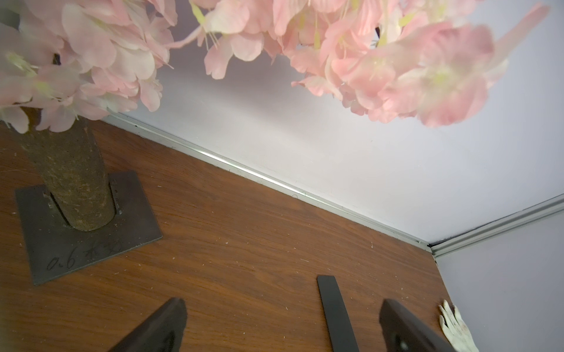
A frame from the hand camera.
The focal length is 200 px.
Q: Would the hand remain short of the dark square metal plate at column 63, row 250 following a 8.1 inches forward move along its axis?
1) Yes
2) No
A: 2
Q: I need to line up with the dark square metal plate at column 63, row 250. How far sideways?
1) 11.7 inches right
2) 11.7 inches left
A: 2
Q: The gripper needs to line up with the tree trunk at column 65, row 157; what side-to-side move does that take?
1) 8.0 inches left
2) 8.0 inches right
A: 1
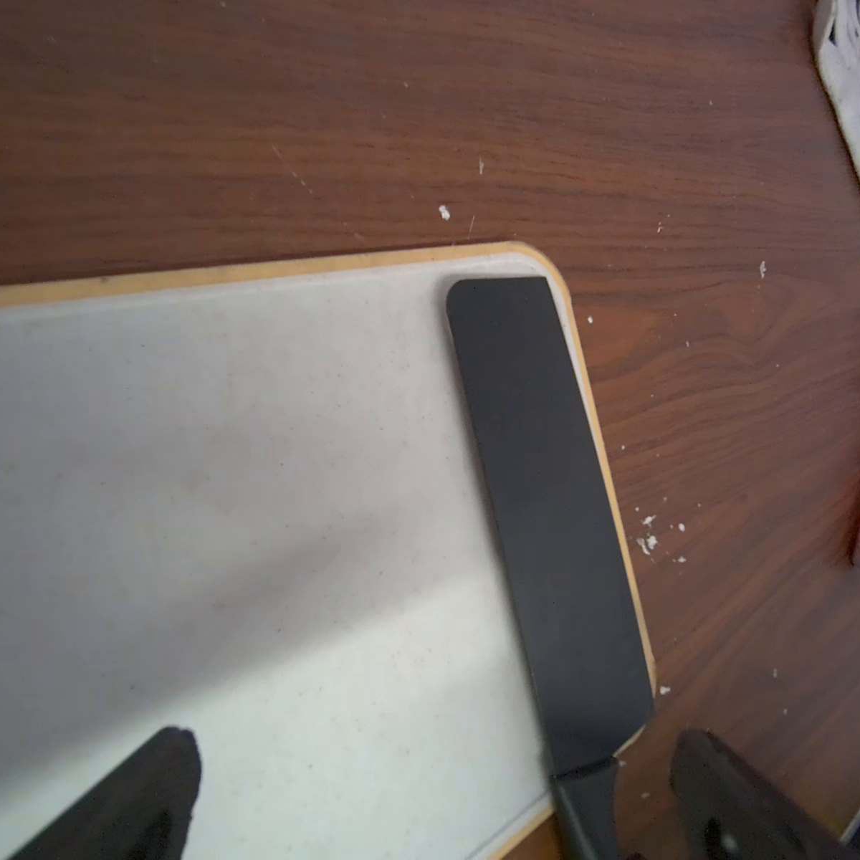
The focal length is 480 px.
Q: Would the hand remain short of the cutting board at column 115, row 509 following a 2 inches forward move along its axis?
1) Yes
2) No
A: 2
Q: I need to line up with the cutting board at column 115, row 509. How far sideways?
1) 3.2 inches right
2) 3.2 inches left
A: 2
Q: The gripper needs to line up with the knife at column 530, row 410; what side-to-side move does that take?
1) 1.5 inches left
2) 1.5 inches right
A: 2
